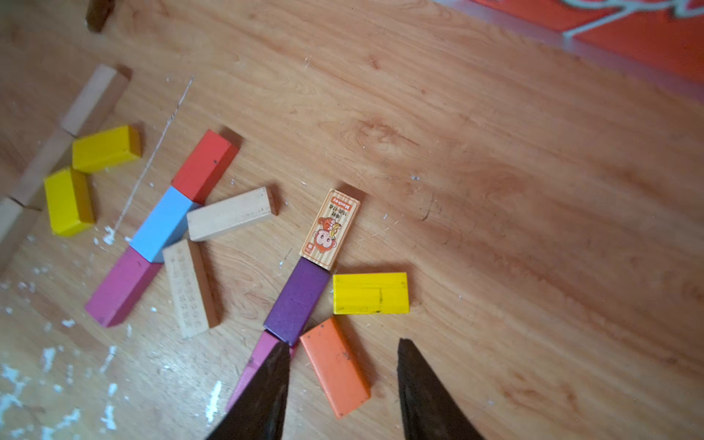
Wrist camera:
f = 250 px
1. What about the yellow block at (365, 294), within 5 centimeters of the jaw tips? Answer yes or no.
No
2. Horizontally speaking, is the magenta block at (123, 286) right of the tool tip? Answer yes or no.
No
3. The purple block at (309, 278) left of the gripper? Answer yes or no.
Yes
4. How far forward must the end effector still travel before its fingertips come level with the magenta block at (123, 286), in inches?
Around 4.0 inches forward.
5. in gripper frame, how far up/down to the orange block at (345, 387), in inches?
It's 4.1 inches down in the gripper's frame.
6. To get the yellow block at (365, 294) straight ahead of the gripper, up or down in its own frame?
Go down.
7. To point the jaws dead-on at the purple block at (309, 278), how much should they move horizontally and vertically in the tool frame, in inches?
The gripper should go 1.2 inches left and 1.9 inches down.
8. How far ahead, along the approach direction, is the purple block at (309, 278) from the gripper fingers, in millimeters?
Something like 98 millimeters.
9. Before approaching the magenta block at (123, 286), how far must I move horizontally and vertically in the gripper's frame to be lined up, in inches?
Shift 7.7 inches left and 2.4 inches down.
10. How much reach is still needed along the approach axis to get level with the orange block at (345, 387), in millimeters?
Looks like 50 millimeters.
